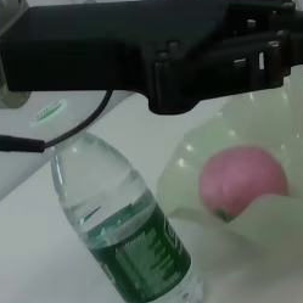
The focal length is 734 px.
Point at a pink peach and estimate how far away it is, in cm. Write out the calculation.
Position in the image: (242, 179)
Endpoints: (201, 196), (277, 162)
Size in pixels = sqrt((277 - 201)^2 + (196 - 162)^2) = 83 px
Actual size ≈ 6.4 cm
Depth = focal length * actual size / size in pixels = 734 * 6.4 / 83 = 56.6 cm
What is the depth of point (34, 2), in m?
0.988
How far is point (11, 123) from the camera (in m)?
0.989
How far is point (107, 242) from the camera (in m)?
0.507
